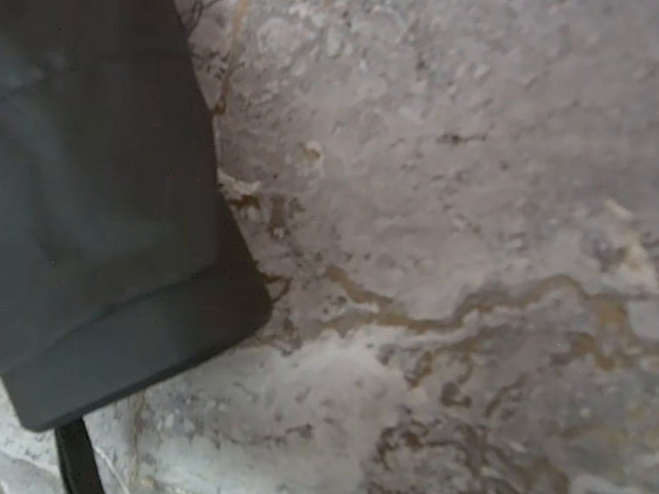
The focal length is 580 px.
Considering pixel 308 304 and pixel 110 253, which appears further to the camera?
pixel 308 304

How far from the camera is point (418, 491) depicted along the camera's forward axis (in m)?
0.109

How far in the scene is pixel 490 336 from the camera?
0.105 m

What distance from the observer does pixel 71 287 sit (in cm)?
8.4

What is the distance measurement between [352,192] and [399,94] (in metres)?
0.017

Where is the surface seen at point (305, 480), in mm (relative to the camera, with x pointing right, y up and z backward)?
(-6, -42, -113)

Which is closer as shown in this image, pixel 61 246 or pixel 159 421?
pixel 61 246

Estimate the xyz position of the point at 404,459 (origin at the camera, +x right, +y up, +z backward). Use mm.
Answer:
(12, -35, -109)

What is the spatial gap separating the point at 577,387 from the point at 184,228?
6.5 centimetres

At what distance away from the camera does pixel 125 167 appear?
0.280 ft

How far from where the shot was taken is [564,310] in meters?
0.103

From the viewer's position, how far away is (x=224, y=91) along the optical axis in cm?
11.2

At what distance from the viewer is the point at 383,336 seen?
10.9cm

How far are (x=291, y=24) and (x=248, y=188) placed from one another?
0.029 metres

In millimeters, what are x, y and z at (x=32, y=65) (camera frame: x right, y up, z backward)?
(-47, 28, -84)

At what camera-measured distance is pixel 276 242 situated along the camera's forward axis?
0.112 metres

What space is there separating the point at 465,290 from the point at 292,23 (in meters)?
0.053

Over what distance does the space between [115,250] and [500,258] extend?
62 millimetres

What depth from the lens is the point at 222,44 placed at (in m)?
0.111

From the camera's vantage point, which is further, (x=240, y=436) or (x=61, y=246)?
(x=240, y=436)
